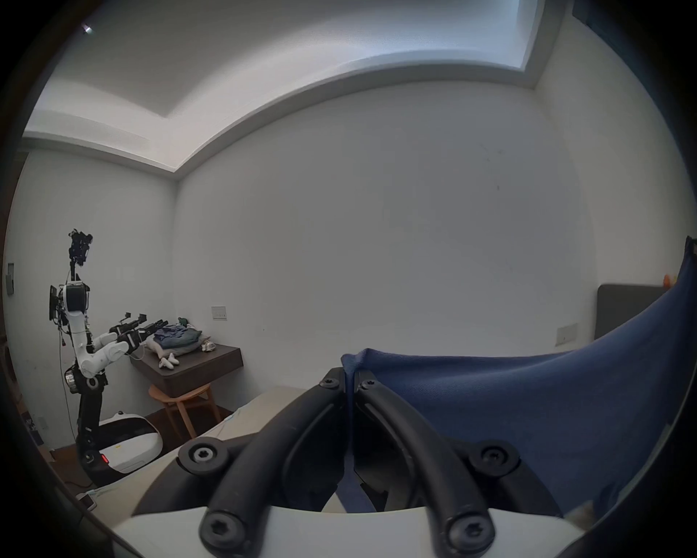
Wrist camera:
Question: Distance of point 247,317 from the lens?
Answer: 121.6 cm

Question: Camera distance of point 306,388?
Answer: 109.8 cm

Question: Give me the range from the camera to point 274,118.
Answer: 114.6 cm

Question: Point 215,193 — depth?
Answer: 131.3 cm

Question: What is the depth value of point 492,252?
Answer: 80.4 cm

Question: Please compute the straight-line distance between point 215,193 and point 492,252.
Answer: 186.2 cm

